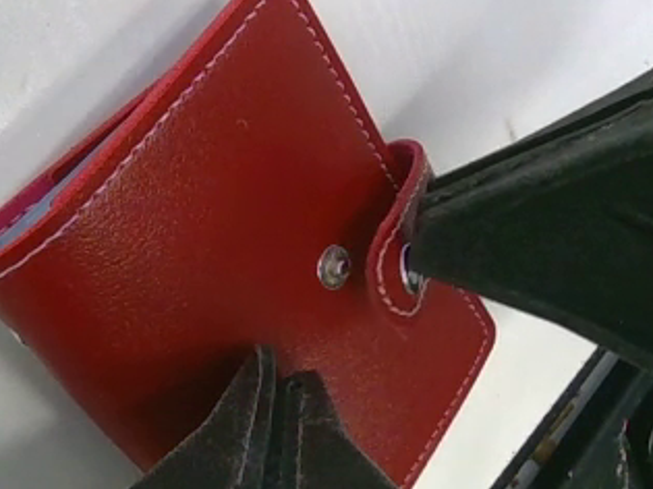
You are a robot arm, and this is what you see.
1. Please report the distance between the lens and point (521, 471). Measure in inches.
approximately 10.0 in
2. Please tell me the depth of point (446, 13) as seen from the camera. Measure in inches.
approximately 7.6 in
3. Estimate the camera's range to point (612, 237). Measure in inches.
approximately 5.0 in
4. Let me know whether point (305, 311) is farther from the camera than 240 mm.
nope
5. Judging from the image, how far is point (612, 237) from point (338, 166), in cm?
approximately 5.1 cm
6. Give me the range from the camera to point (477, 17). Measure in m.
approximately 0.201 m
